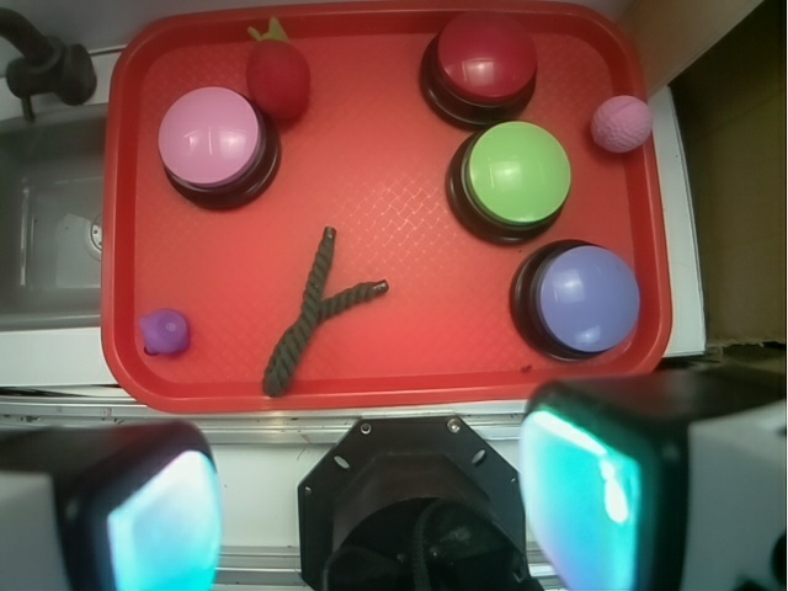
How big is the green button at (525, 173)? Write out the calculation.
Physical size ≈ 6.5 cm
Edges: (468, 173), (570, 173)
Apparent size = 570 − 468 = 102 px
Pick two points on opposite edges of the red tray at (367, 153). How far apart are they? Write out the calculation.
Physical size ≈ 39.2 cm
Edges: (104, 218), (657, 189)
Apparent size = √((657 − 104)² + (218 − 189)²) = 554 px
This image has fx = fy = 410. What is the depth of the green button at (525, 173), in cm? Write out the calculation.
Depth = focal length × physical size / apparent size = 410 × 6.5 / 102 = 26.1 cm
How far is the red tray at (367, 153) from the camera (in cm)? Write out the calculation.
Depth = focal length × physical size / apparent size = 410 × 39.2 / 554 = 29.0 cm
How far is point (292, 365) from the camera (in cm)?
27.2
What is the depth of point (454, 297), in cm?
29.1
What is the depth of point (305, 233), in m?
0.293
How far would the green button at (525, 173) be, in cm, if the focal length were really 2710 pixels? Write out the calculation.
Depth = focal length × physical size / apparent size = 2710 × 6.5 / 102 = 172.7 cm
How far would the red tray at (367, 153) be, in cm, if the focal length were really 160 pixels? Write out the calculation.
Depth = focal length × physical size / apparent size = 160 × 39.2 / 554 = 11.3 cm
